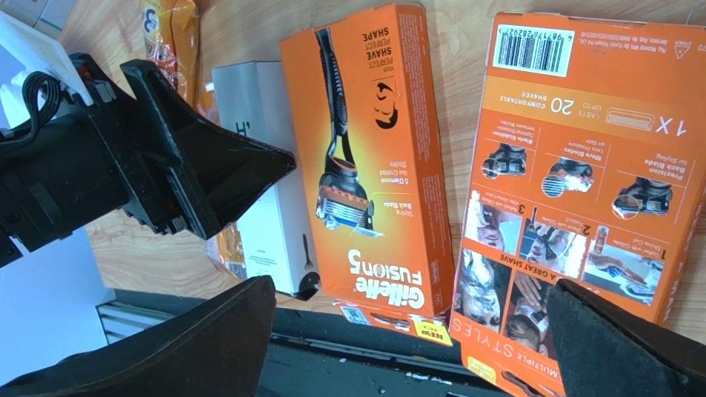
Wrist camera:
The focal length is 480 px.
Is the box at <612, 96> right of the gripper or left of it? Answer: Right
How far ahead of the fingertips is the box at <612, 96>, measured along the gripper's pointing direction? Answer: 7.8 cm
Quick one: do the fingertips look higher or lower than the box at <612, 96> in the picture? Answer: Lower
